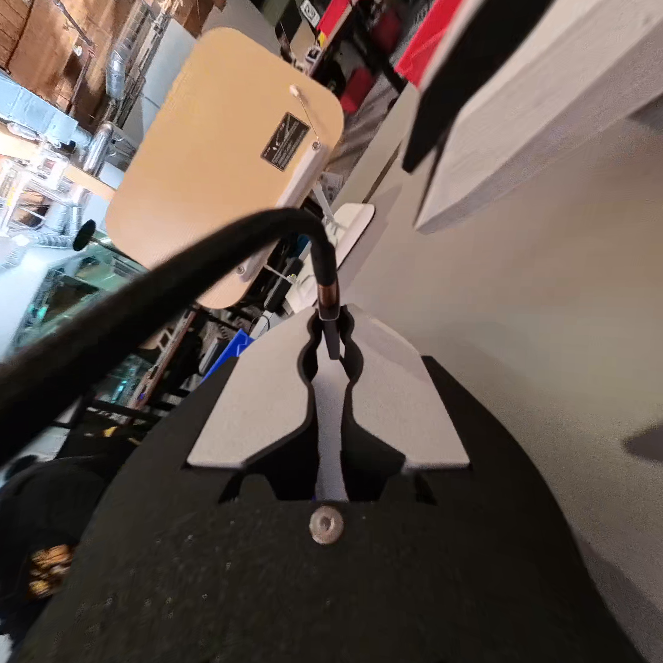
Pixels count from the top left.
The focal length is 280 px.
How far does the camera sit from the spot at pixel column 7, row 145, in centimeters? 299.2 cm
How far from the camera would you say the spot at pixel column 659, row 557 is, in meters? 0.110 m
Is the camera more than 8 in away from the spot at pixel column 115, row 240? Yes
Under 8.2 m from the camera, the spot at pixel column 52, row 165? Yes
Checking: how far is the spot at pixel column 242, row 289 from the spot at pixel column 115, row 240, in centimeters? 20.3 cm
